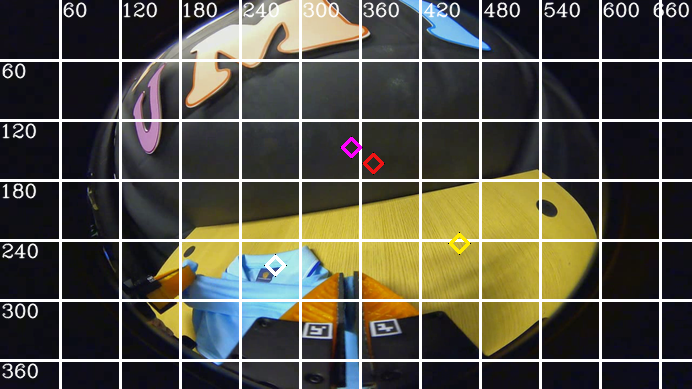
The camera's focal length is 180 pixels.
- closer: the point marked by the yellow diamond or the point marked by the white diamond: point marked by the yellow diamond
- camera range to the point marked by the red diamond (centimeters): 28
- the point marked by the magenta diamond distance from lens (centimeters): 26
